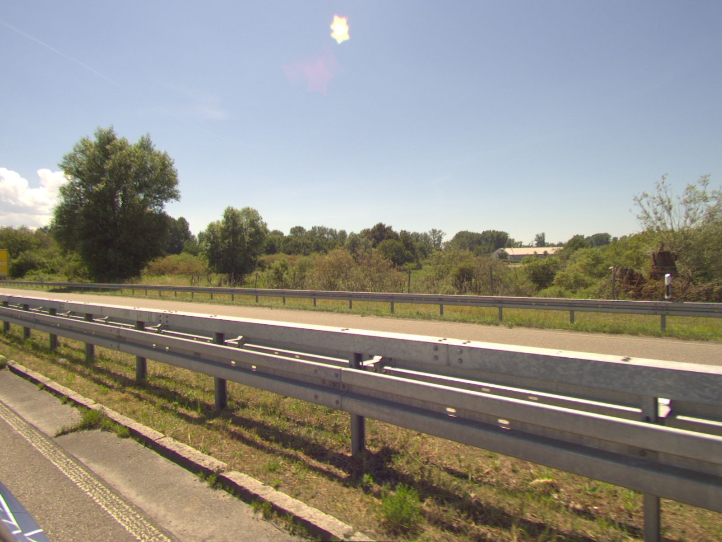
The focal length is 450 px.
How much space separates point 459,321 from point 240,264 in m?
48.9

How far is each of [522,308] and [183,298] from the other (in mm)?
22309

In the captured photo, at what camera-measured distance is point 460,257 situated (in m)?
29.3

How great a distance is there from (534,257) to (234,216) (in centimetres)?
4108

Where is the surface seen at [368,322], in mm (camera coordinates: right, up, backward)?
(239, -1566, -14191)

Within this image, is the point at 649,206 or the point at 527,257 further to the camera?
the point at 527,257

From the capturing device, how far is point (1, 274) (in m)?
69.7

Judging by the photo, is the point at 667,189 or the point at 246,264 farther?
the point at 246,264

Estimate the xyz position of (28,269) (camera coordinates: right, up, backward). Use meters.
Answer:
(-53.97, 0.19, -72.15)

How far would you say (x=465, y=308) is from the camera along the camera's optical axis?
16019 millimetres

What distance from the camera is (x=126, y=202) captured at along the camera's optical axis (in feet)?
134

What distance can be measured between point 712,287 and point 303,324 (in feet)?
53.7

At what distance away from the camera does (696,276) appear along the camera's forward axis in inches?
792

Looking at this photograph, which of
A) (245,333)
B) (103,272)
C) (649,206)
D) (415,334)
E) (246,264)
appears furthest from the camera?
(246,264)

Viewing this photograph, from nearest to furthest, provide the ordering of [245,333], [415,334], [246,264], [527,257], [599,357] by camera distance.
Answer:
1. [599,357]
2. [415,334]
3. [245,333]
4. [527,257]
5. [246,264]

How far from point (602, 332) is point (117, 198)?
4218 centimetres

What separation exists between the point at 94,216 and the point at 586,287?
40.7 meters

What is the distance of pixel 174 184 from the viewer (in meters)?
45.1

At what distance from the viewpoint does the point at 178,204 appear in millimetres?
47859

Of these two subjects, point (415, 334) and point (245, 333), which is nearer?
point (415, 334)

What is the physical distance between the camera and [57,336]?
34.3 feet

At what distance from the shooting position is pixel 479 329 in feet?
39.5

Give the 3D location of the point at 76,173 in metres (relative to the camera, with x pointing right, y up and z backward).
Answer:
(-26.84, 8.93, -41.93)
